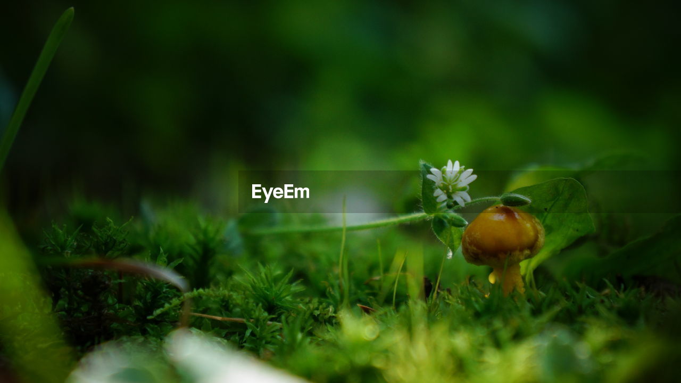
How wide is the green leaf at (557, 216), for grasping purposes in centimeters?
1.5

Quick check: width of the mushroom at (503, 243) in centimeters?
1.4

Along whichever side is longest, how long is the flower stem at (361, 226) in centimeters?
5.0

